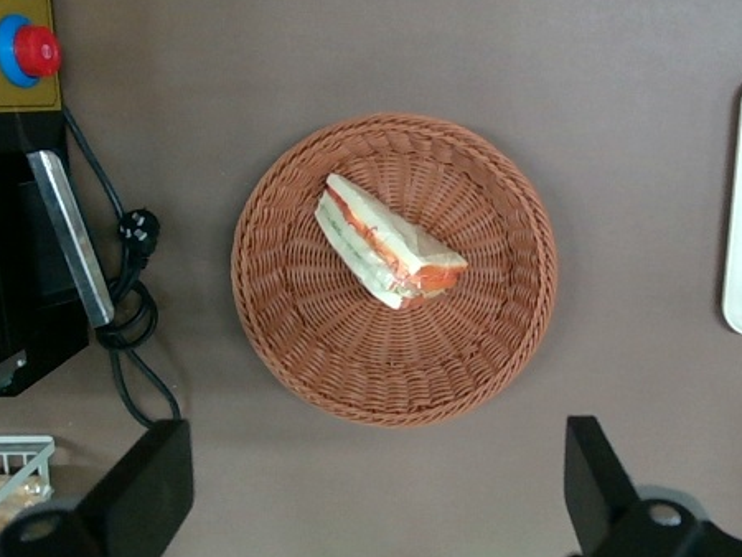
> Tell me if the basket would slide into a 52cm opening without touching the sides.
yes
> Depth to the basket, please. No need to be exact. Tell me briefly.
Close to 63cm.
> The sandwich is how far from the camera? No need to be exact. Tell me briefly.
52cm or so.
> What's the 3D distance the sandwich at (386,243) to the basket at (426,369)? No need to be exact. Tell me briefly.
The distance is about 18cm.
